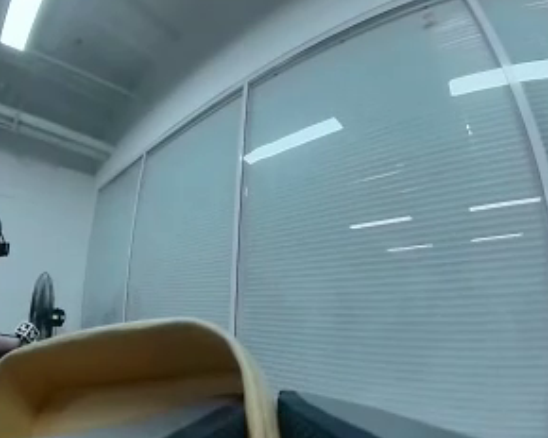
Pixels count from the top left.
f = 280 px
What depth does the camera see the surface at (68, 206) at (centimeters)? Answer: 255.9 cm
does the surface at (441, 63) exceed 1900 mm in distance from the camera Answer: no
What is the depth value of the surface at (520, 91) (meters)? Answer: 0.652 m
